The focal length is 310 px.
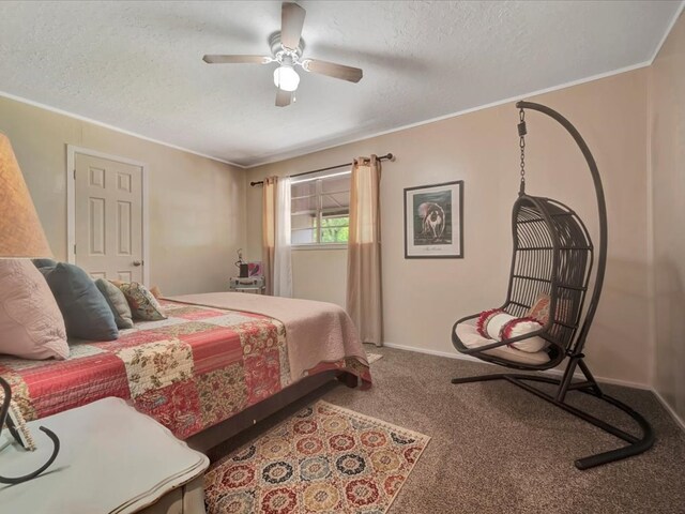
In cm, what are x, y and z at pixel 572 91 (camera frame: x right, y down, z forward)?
(197, -142, 262)

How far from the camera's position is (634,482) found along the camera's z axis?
54.6 inches

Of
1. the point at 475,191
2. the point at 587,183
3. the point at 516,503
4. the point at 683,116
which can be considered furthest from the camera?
the point at 475,191

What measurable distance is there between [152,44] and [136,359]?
6.97 ft

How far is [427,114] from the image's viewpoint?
3191 millimetres

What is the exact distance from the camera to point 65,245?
3.07 meters

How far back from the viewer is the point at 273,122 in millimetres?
3352

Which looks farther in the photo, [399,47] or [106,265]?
[106,265]

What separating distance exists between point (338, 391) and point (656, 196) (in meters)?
2.75

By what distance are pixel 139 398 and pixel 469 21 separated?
273 cm

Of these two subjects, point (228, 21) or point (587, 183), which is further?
point (587, 183)

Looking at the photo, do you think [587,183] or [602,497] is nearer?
[602,497]

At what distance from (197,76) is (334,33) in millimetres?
1209

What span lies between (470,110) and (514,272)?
1.67 meters

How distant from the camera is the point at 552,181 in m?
2.69

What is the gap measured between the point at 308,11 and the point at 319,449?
99.9 inches

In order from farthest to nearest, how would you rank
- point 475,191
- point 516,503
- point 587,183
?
1. point 475,191
2. point 587,183
3. point 516,503

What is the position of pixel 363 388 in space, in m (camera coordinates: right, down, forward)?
(0.17, 1.04, 2.43)

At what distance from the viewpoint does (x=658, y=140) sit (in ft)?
7.13

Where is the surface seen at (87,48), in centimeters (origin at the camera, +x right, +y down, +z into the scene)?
(-179, -146, 215)

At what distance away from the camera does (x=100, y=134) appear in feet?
10.9

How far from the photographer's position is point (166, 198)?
12.9 feet

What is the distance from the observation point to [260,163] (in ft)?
15.6
